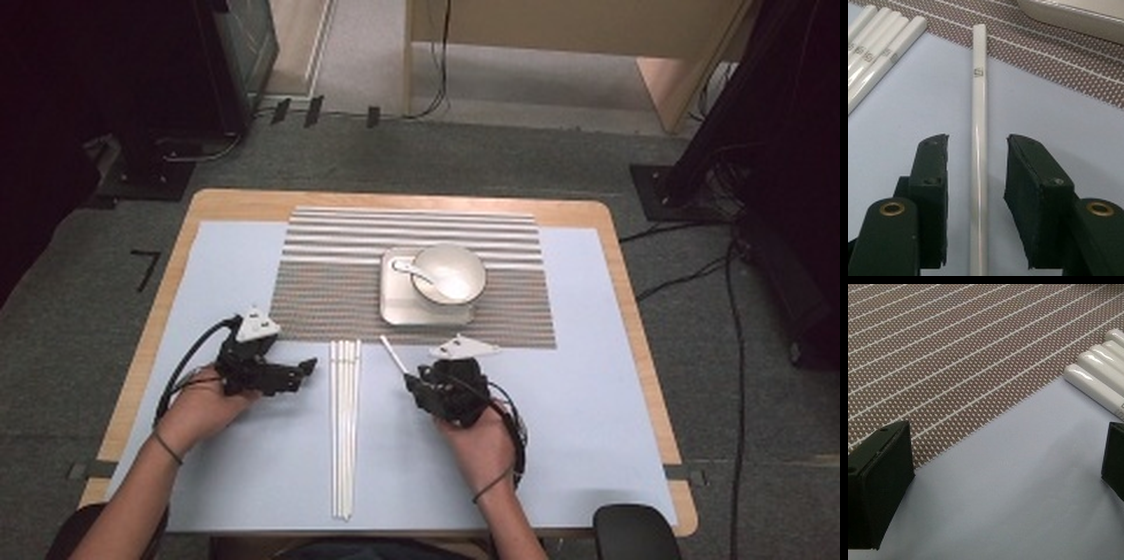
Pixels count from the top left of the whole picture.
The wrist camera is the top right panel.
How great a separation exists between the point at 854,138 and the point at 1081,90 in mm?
109

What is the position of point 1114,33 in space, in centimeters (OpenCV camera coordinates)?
(5.8, -4.8, 14.6)

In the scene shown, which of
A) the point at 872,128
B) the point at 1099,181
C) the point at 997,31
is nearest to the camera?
the point at 1099,181

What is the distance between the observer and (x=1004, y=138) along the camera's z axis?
13.6 centimetres

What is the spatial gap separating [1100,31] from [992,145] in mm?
76

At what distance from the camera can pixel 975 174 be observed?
0.420 feet

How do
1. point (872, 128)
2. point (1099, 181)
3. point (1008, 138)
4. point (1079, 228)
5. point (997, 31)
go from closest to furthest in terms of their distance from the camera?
point (1079, 228)
point (1008, 138)
point (1099, 181)
point (872, 128)
point (997, 31)

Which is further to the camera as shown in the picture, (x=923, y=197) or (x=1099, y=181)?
(x=1099, y=181)

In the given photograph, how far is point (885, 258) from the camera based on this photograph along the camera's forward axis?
52 mm

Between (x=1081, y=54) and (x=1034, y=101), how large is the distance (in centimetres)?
3.6

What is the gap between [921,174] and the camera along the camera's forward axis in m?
0.076

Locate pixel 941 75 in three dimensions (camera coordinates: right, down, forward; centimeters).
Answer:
(-2.3, -3.2, 15.8)

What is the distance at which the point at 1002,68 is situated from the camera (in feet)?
0.511

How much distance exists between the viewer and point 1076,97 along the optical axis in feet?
0.470

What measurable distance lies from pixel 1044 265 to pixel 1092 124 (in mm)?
76

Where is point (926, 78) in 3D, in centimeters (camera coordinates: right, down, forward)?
(-3.1, -3.1, 15.8)

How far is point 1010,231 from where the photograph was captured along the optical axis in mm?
117

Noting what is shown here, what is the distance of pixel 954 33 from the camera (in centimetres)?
17.2

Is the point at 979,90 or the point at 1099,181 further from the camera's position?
the point at 979,90

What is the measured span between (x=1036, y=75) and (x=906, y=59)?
0.070 meters

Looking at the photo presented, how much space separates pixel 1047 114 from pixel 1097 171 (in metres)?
0.032

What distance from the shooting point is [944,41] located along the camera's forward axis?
0.169 meters

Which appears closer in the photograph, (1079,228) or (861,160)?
(1079,228)
